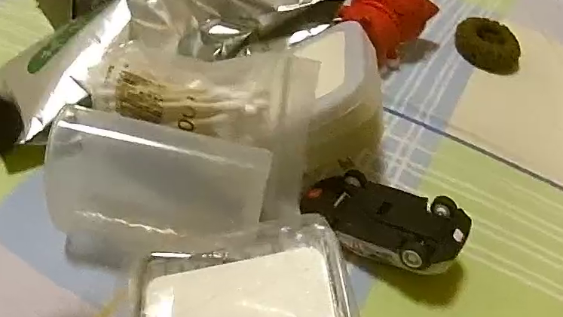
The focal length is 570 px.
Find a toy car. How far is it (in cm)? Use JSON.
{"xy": [379, 223], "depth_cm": 20.2}
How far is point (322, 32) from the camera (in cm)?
24.1
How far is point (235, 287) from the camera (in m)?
0.142
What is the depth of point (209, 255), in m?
0.150
